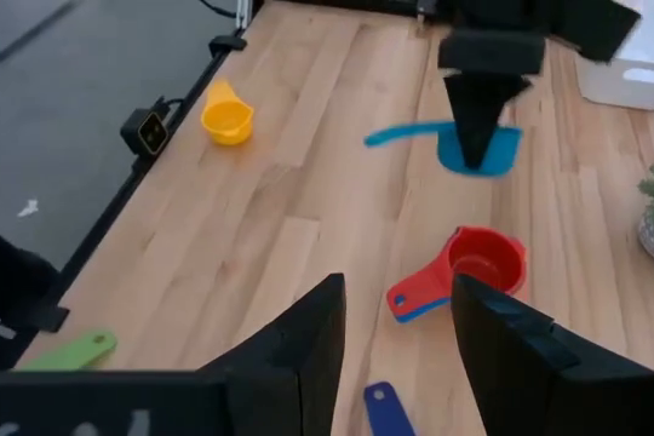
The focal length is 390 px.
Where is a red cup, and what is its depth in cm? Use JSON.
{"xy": [483, 254], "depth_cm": 42.8}
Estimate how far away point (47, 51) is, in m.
2.066
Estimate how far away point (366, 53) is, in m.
0.679
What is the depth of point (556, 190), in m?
0.515
